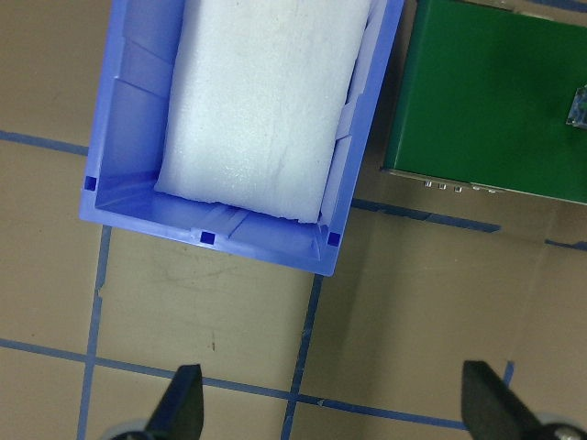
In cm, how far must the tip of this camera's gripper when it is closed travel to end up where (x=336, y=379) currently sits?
35.9

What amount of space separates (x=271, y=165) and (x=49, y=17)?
272 millimetres

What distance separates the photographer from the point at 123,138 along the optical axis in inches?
13.62

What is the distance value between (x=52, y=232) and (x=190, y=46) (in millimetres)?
253

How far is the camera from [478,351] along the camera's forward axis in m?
0.488

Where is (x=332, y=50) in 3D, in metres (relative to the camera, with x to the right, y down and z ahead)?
(0.034, -0.161, 0.401)

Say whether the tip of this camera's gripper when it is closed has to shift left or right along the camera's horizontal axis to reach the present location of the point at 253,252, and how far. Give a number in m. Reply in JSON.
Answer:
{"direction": "left", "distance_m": 0.045}

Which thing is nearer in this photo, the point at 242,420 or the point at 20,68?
the point at 20,68

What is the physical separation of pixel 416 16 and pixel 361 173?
0.513ft

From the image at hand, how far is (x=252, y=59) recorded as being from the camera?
403mm

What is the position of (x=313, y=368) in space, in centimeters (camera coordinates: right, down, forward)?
(2.0, 17.0, 49.2)

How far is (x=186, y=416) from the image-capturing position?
0.126m

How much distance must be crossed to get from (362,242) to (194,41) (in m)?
0.264

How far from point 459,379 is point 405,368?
6.4 cm

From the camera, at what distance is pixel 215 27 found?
1.308ft

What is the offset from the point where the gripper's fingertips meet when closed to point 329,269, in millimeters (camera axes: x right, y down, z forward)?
(14, -21, 168)

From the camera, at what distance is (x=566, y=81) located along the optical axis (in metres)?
0.365

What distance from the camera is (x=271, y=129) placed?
1.358 ft

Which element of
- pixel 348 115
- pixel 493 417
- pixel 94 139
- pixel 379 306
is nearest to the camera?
pixel 493 417

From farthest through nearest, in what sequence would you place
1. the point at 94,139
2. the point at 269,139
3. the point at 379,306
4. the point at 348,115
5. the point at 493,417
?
the point at 379,306
the point at 269,139
the point at 348,115
the point at 94,139
the point at 493,417

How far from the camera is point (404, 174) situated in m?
0.379

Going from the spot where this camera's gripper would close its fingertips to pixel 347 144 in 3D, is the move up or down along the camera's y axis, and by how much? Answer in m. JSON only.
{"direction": "up", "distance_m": 0.118}

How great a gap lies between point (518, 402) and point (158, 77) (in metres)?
0.366

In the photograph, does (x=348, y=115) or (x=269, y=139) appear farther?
(x=269, y=139)

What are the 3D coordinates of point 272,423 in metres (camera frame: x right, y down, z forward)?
(-0.027, 0.239, 0.504)

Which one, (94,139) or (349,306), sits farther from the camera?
(349,306)

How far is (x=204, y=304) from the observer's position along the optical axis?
1.575 feet
